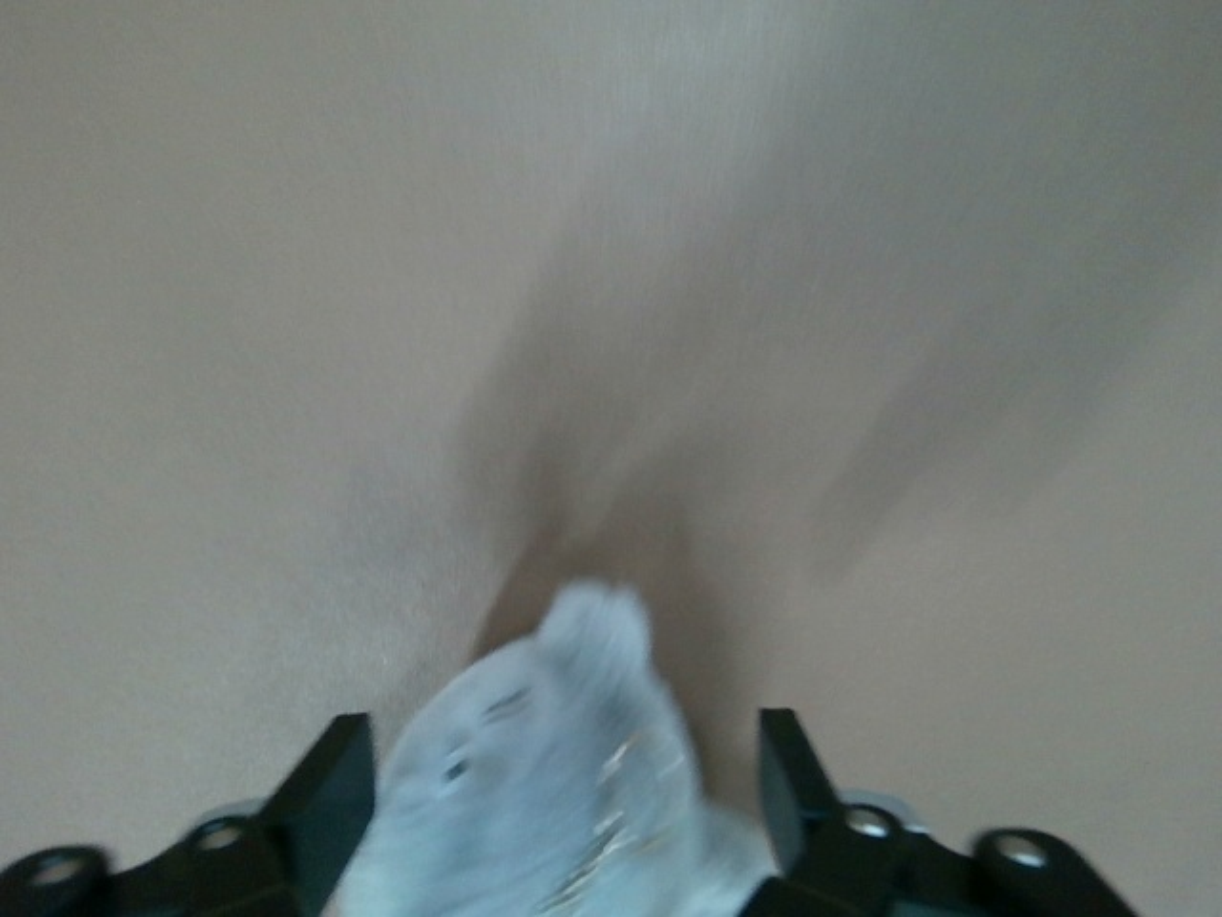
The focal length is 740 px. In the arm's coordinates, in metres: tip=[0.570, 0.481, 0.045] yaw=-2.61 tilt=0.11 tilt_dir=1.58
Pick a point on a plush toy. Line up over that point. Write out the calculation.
Plush toy: pixel (541, 788)
Spot straight below the gripper: (569, 719)
Gap right in the picture ≈ -0.006 m
Gap up in the picture ≈ -0.013 m
Picture right, in the arm's axes = (cos(yaw), sin(yaw)) = (cos(-2.61), sin(-2.61)) = (-0.862, -0.507)
Picture up, in the arm's axes = (-sin(yaw), cos(yaw)) = (0.507, -0.862)
Move = gap right · picture right + gap up · picture up = -0.006 · (-0.862, -0.507) + (-0.013) · (0.507, -0.862) = (-0.001, 0.014) m
Goal = tip + move = (0.570, 0.481) + (-0.001, 0.014) = (0.569, 0.495) m
Distance to move = √((-0.001)² + 0.014²) = 0.014 m
Lined up before the move (within 0.02 m)? 0.014 < 0.02, so yes
